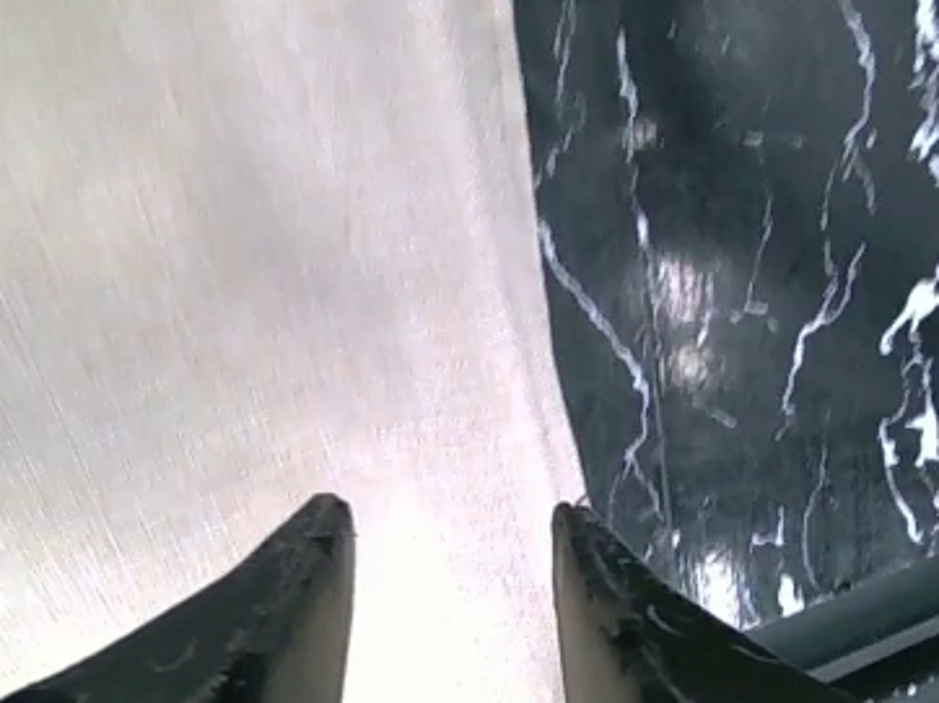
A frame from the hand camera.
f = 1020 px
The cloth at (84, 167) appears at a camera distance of 17 cm.
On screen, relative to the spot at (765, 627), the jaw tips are higher.
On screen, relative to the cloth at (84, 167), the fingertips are lower.
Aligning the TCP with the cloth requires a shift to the left.
